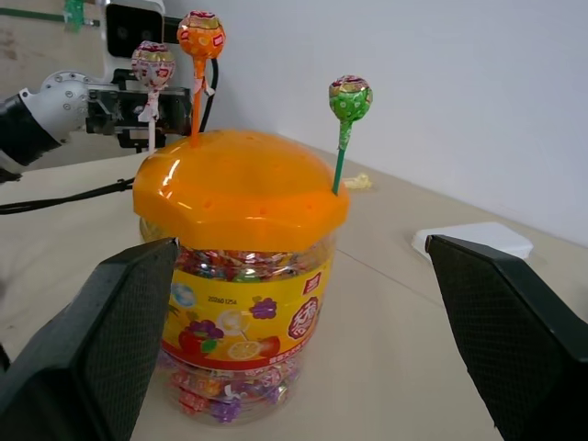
[INFO] the point at [251, 241] camera distance: 177 millimetres.
[INFO] more remote of the point at [173, 356] and the point at [226, 189]: The point at [173, 356].
[INFO] the point at [354, 258] depth (from camera): 477 millimetres.
[INFO] distant one of the point at [323, 175], the point at [532, 360]: The point at [323, 175].
[INFO] the point at [94, 277] depth value: 70 millimetres.
